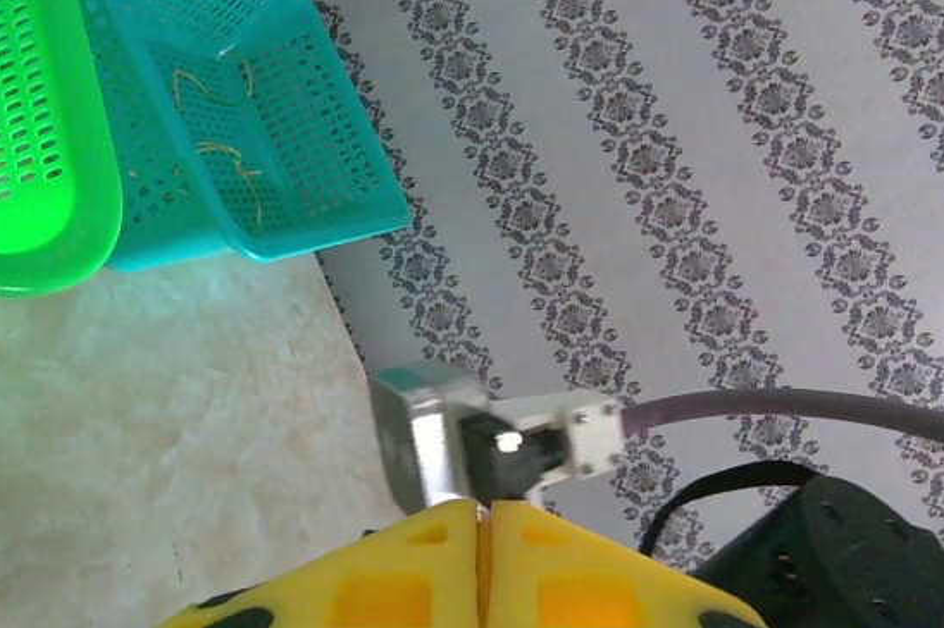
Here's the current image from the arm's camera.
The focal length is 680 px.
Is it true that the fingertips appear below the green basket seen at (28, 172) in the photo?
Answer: yes
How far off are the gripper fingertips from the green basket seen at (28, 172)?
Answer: 11.2 in
